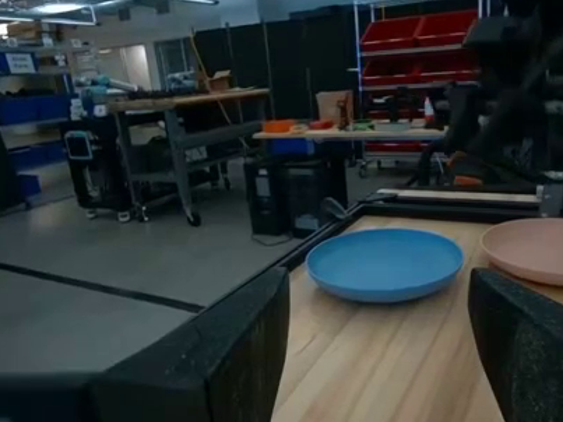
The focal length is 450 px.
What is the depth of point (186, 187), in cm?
380.4
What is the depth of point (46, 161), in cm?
524.1
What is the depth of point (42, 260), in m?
3.281
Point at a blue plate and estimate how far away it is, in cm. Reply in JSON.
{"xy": [379, 264], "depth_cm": 60.9}
